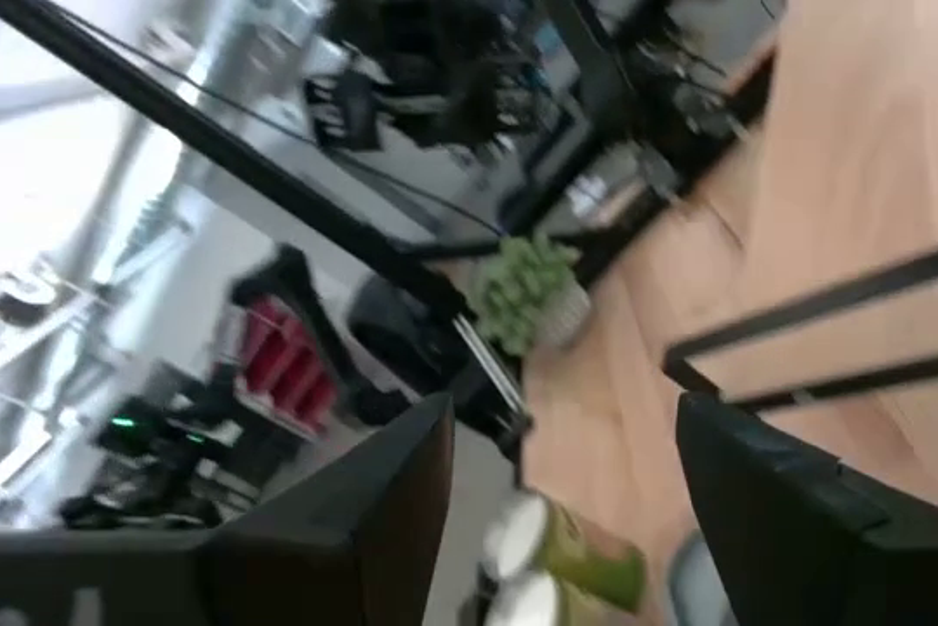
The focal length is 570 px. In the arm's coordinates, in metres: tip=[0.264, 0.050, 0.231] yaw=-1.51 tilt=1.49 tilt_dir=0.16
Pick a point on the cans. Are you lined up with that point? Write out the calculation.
Cans: pixel (560, 557)
Where the gripper would land if it went straight down: (870, 618)
Offset right in the picture: about -0.177 m
Offset up in the picture: about 0.163 m
Picture right, in the arm's axes = (cos(yaw), sin(yaw)) = (cos(-1.51), sin(-1.51)) = (0.061, -0.998)
Picture up, in the arm's axes = (-sin(yaw), cos(yaw)) = (0.998, 0.061)
Move = offset right * picture right + offset up * picture up = -0.177 * (0.061, -0.998) + 0.163 * (0.998, 0.061) = (0.152, 0.187) m
Target = tip + move = (0.264, 0.050) + (0.152, 0.187) = (0.416, 0.237) m
Length of the move = sqrt(0.152^2 + 0.187^2) = 0.241 m
Lined up (within 0.02 m)? 0.241 >= 0.02, so no
